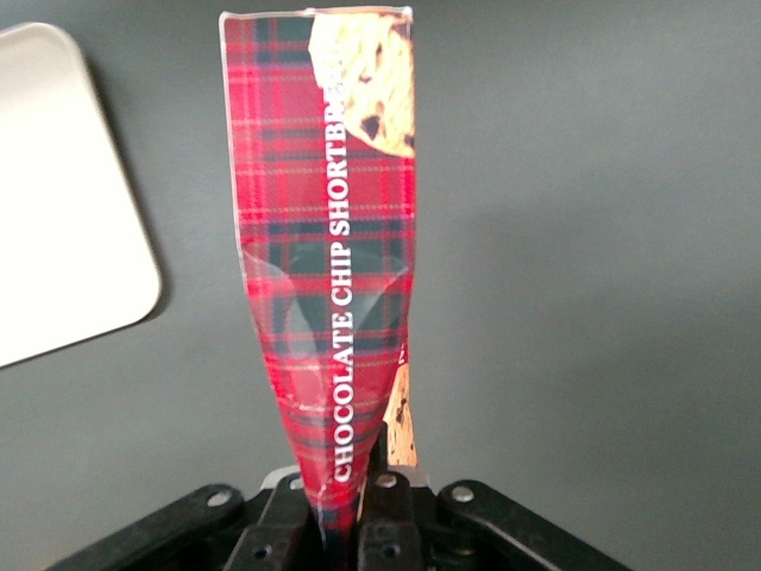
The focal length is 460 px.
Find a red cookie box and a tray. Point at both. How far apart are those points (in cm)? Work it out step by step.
Red cookie box: pixel (338, 263), depth ≈ 10.1 cm
Tray: pixel (61, 202), depth ≈ 39.1 cm
Difference in the image plane ≈ 27.5 cm
Depth difference = 39.1 - 10.1 = 29.0 cm
Distance = √(difference in the image plane² + depth difference²) = √(27.5² + 29.0²) = 40.0 cm
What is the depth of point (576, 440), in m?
0.390
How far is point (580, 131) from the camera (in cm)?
37.3
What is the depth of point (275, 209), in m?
0.100
